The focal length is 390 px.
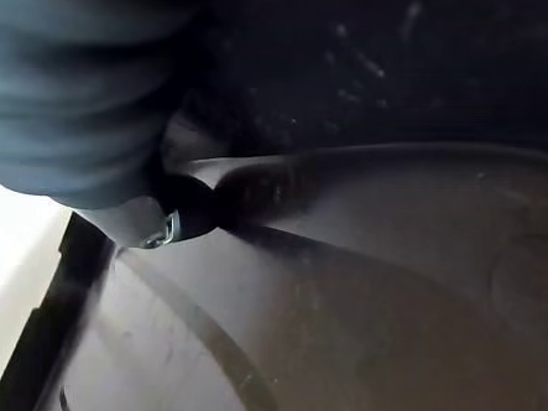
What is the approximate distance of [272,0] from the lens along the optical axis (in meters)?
0.081

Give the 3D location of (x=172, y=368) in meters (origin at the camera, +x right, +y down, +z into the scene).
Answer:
(-0.037, 0.060, 0.143)

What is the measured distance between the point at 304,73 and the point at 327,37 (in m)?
0.012

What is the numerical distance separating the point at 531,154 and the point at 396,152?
0.105ft

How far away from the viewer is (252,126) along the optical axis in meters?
0.110

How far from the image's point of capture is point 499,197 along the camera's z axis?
0.092 meters

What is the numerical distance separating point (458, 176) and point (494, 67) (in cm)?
3.0

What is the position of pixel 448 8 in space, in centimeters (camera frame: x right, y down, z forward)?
(3.2, -3.6, 7.2)

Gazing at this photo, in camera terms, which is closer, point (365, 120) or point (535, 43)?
point (535, 43)

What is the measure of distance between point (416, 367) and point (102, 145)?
9.2 cm

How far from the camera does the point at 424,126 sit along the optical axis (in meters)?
0.098

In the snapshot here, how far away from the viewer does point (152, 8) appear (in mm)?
70

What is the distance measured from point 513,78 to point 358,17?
3.4cm

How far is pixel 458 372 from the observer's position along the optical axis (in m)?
0.089

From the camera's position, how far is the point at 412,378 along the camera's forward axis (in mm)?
95

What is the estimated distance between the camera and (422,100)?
0.299ft

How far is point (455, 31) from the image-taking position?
75 mm

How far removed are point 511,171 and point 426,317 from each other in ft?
0.136

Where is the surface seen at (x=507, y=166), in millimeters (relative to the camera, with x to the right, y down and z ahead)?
(57, -9, 92)
